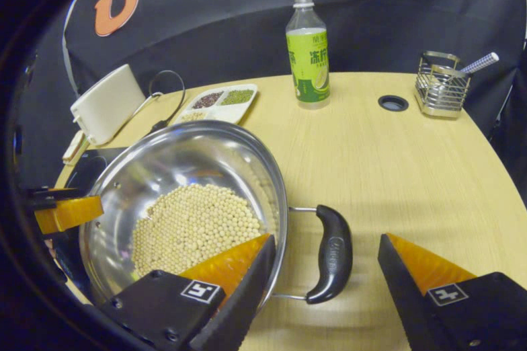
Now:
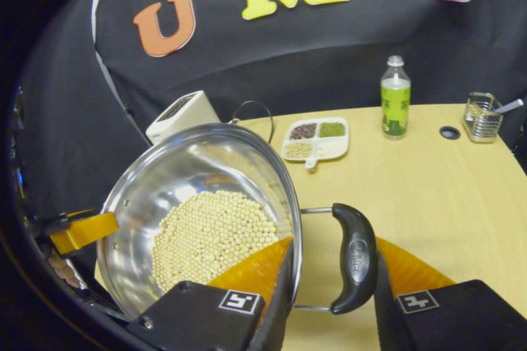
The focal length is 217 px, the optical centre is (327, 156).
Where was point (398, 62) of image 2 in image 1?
[306, 3]
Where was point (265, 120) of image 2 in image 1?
[180, 93]
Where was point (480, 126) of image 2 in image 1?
[438, 96]
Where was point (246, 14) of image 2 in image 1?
out of view
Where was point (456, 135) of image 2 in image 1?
[402, 107]
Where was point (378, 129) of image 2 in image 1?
[293, 96]
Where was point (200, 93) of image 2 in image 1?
[124, 67]
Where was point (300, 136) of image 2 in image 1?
[201, 106]
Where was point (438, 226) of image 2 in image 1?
hidden
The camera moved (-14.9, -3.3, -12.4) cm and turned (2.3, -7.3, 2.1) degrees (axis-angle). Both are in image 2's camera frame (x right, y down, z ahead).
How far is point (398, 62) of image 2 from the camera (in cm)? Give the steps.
In image 1: (306, 3)
Lens distortion: too large to triangulate
Depth by eye: about 38.3 cm
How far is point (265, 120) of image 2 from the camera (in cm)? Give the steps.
In image 1: (180, 93)
Lens distortion: too large to triangulate
Depth by eye: about 66.7 cm
